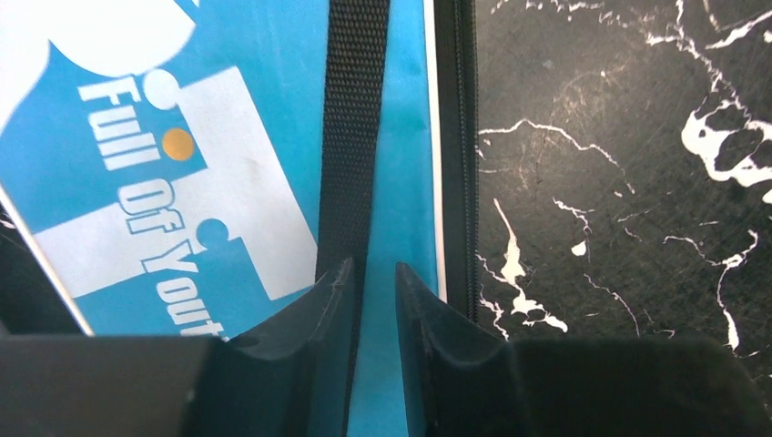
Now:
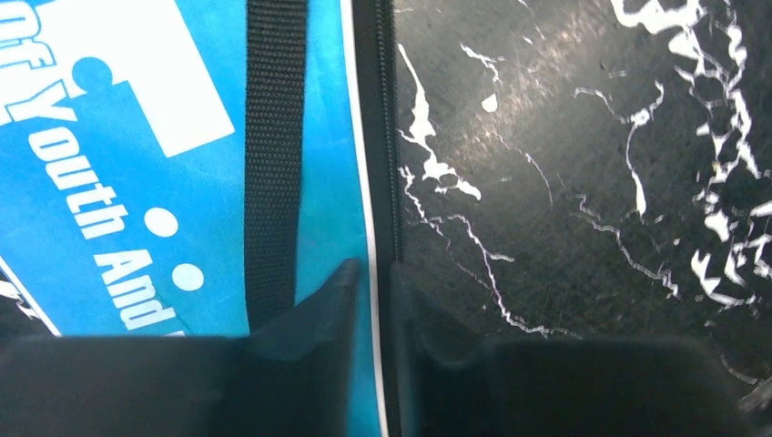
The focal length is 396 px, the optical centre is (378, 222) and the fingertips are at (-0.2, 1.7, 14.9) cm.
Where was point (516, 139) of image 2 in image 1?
[604, 280]
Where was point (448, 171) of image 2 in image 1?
[536, 307]
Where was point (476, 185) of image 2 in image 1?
[563, 319]
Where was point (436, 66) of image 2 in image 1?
[528, 216]
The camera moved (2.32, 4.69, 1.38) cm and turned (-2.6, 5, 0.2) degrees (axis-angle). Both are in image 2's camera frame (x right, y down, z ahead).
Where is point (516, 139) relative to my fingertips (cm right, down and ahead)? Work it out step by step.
Same point in image 1: (604, 280)
Lens distortion: small
Without the rotation = (604, 280) rotated by (2.6, -5, -0.2) degrees = (559, 259)
Disparity in y = 259 - 139 = 120 px
Pixels from centre = 259 - 222 = 37 px
Depth = (focal length * move down - pixels from centre * move ahead) / disparity = (396 * 4.69 - 37 * 1.38) / 120 = (1857.24 - 51.06) / 120 = 1806.18 / 120 = 15.1 cm
Right of the camera = (x - centre x) * depth / focal length = (516 - 378) * 15.1 / 396 = 5.3 cm
Down from the camera = (y - centre y) * depth / focal length = (139 - 222) * 15.1 / 396 = -3.2 cm
From the fingertips = (right, down, depth) - fingertips = (5.3, -3.2, 15.1) - (-0.2, 1.7, 14.9) = (5.5, -4.9, 0.2) cm
If I closed now, would that point be between the fingertips? no
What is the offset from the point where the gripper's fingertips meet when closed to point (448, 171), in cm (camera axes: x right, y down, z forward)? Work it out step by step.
Same point in image 1: (536, 307)
Lens distortion: small
Without the rotation = (536, 307) rotated by (2.6, -5, -0.2) degrees = (496, 286)
Disparity in y = 286 - 171 = 115 px
Pixels from centre = 286 - 222 = 64 px
Depth = (focal length * move down - pixels from centre * move ahead) / disparity = (396 * 4.69 - 64 * 1.38) / 115 = (1857.24 - 88.32) / 115 = 1768.92 / 115 = 15.4 cm
Right of the camera = (x - centre x) * depth / focal length = (448 - 378) * 15.4 / 396 = 2.7 cm
Down from the camera = (y - centre y) * depth / focal length = (171 - 222) * 15.4 / 396 = -2.0 cm
From the fingertips = (right, down, depth) - fingertips = (2.7, -2.0, 15.4) - (-0.2, 1.7, 14.9) = (2.9, -3.7, 0.5) cm
If I closed now, would that point be between the fingertips? no
